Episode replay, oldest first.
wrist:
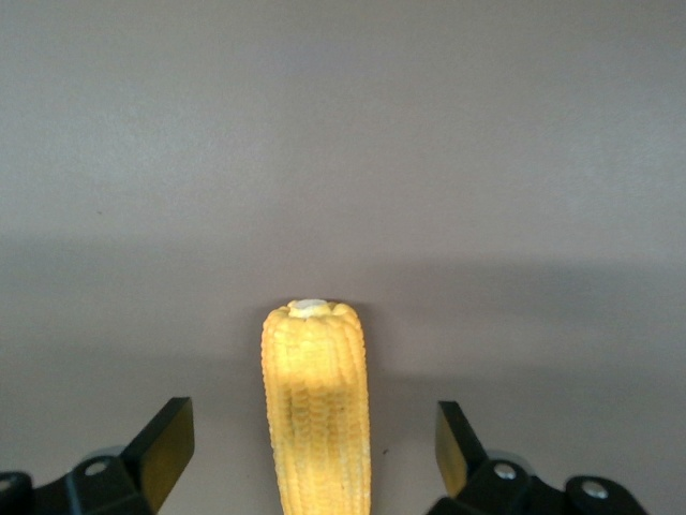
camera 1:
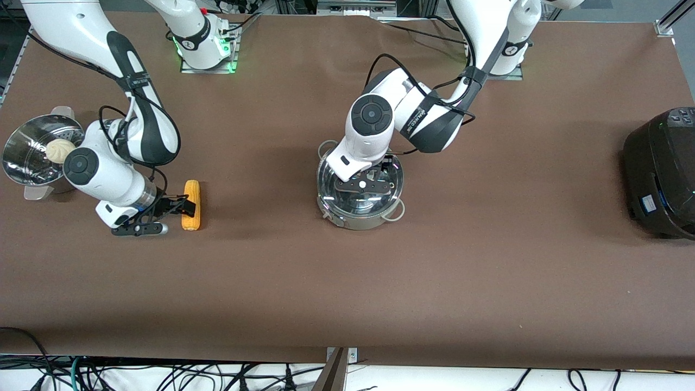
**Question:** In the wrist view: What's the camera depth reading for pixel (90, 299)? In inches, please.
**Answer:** I'd say 9.2 in.

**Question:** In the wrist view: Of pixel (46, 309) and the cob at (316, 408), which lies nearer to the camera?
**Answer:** It's the cob at (316, 408).

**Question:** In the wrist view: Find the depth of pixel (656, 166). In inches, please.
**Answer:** Around 8.3 in.

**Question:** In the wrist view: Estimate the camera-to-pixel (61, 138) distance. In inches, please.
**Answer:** It's 8.8 in away.

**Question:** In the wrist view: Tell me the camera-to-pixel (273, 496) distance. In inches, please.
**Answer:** Around 9.7 in.

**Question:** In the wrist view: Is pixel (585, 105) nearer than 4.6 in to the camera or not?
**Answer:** no

